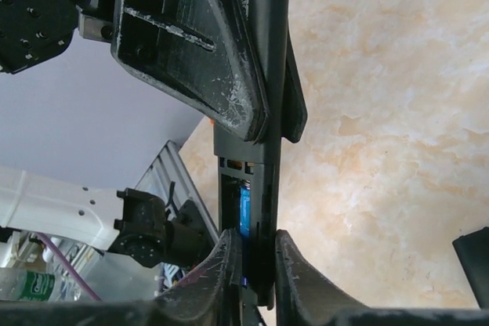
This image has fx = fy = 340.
How much do the fingers need to go left or right to get in line with the blue battery?
=> 0.6 centimetres to the left.
